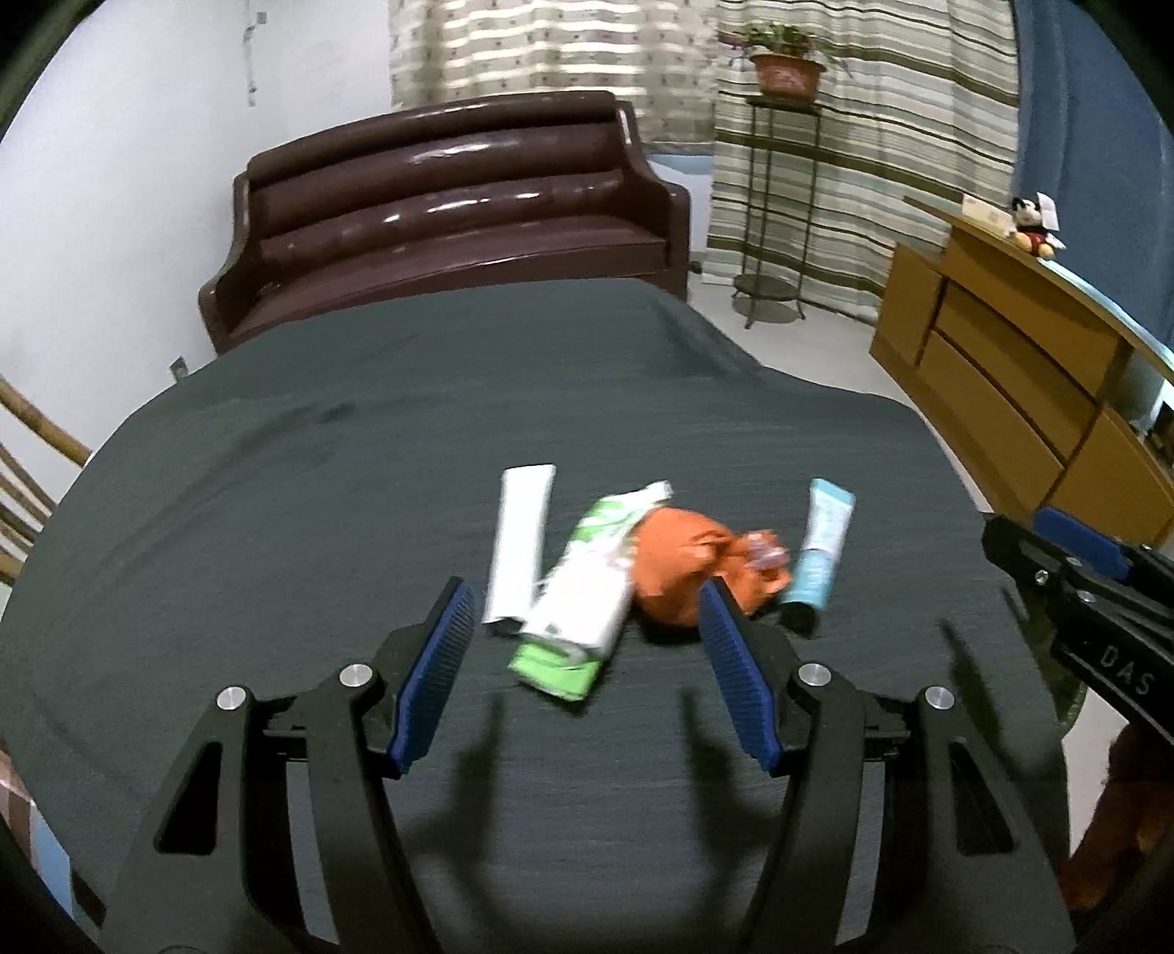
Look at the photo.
### Wider than 0.3 inches? I mean the white strip at x=519, y=547.
yes

### what is distance of the white strip at x=519, y=547 to the camera
Round it.
7 inches

### depth of the crumpled orange bag at x=678, y=569
Round it.
6 inches

### Please estimate how far the crumpled orange bag at x=678, y=569 lies from the white strip at x=519, y=547. Round it.
3 inches

